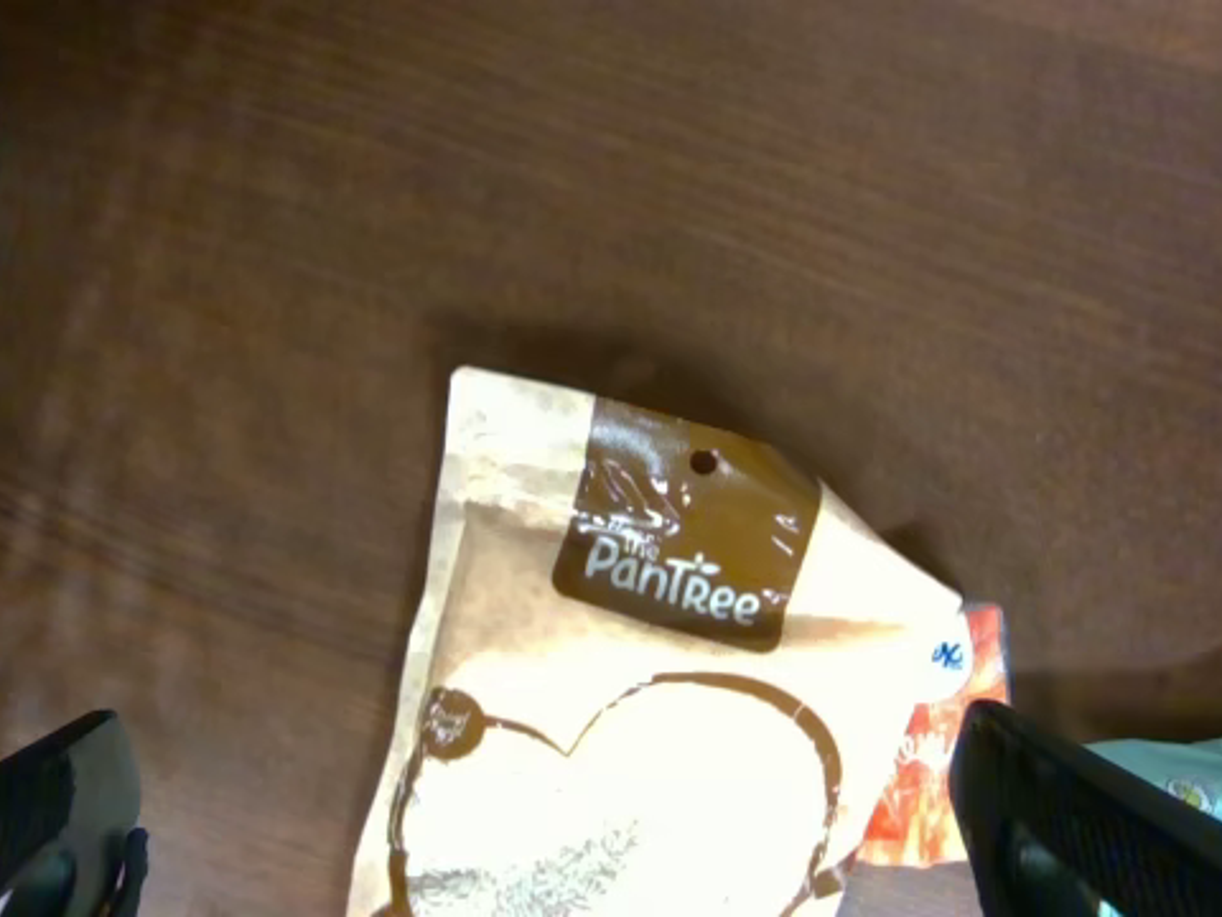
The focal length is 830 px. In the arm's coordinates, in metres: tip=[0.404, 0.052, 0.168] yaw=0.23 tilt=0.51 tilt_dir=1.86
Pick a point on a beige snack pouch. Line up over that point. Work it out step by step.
Beige snack pouch: at (675, 632)
Going straight down, the gripper lands at: (563, 599)
Error right in the image: about 0.034 m
Error up in the image: about -0.010 m
Image right, in the arm's axes = (cos(yaw), sin(yaw)) = (cos(0.23), sin(0.23)) = (0.974, 0.228)
Image up, in the arm's axes = (-sin(yaw), cos(yaw)) = (-0.228, 0.974)
Move = error right * image right + error up * image up = 0.034 * (0.974, 0.228) + (-0.010) * (-0.228, 0.974) = (0.035, -0.002) m
New position = tip + move = (0.404, 0.052) + (0.035, -0.002) = (0.439, 0.050) m
Length of the move = sqrt(0.035^2 + (-0.002)^2) = 0.035 m
Lined up before the move (within 0.02 m)? 0.035 >= 0.02, so no
